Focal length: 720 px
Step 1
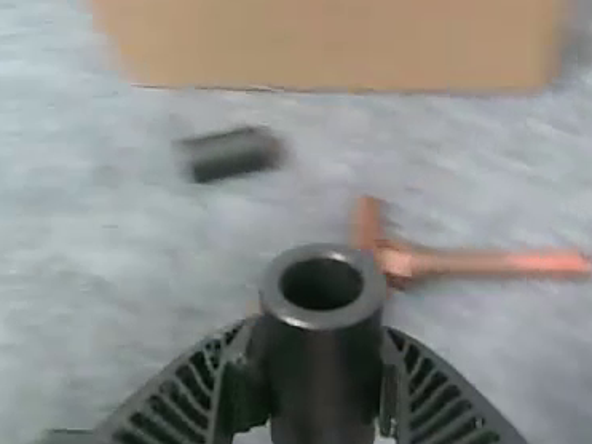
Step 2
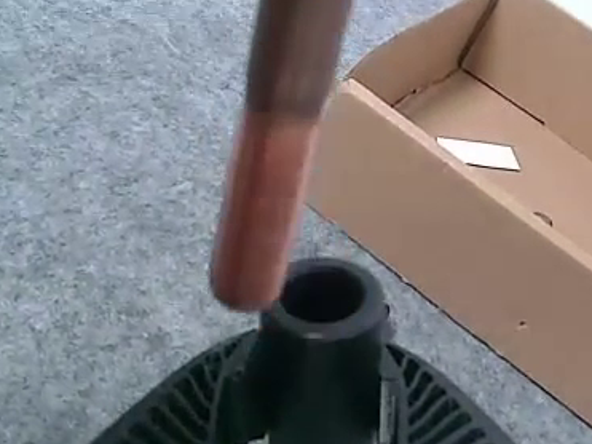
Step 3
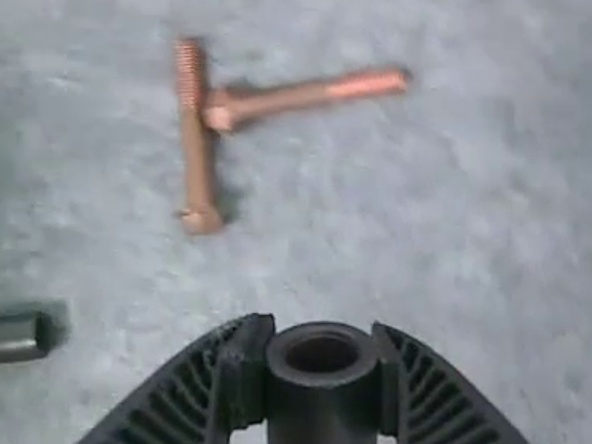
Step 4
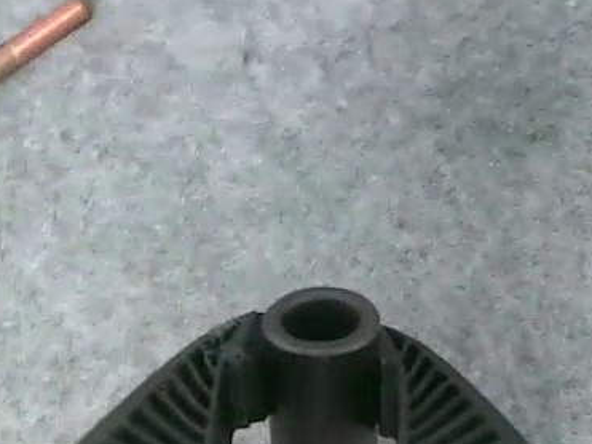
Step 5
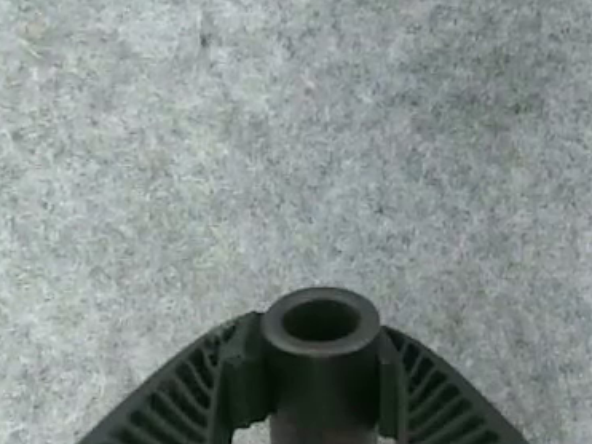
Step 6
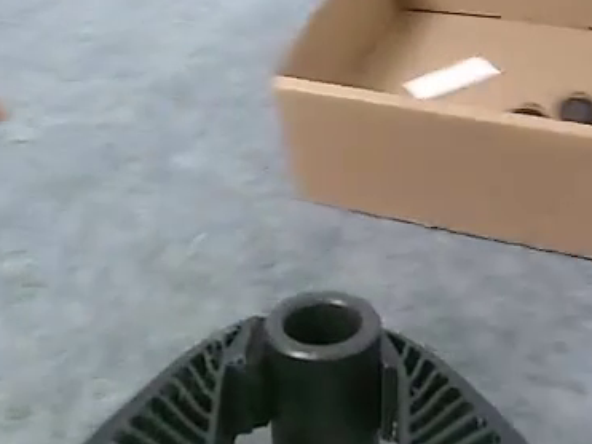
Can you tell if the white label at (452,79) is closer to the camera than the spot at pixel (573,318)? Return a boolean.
False

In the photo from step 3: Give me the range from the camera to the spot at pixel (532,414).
27.3 cm.

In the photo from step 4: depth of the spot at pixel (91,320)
26.4 cm.

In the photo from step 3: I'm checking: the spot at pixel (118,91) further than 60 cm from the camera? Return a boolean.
False

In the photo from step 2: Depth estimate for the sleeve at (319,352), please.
10.5 cm.

